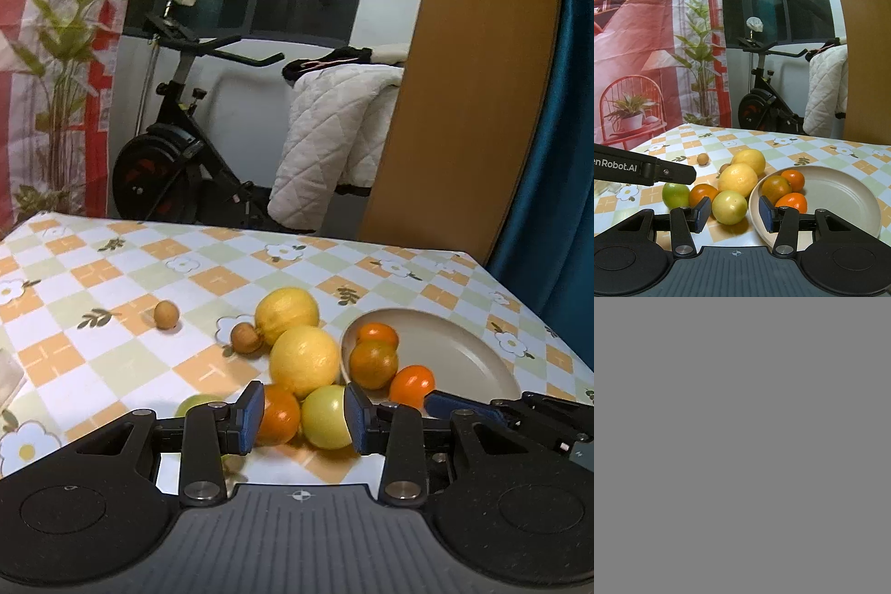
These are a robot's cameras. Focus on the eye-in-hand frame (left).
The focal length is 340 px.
Of the two, point (216,285) and the pale yellow-green fruit at pixel (326,422), which one is farther back?
Answer: point (216,285)
Of the two, point (580,334) and point (435,152), which one is farther back?
Answer: point (435,152)
Of the two, point (549,405) and point (539,228), which one is farther back?
Answer: point (539,228)
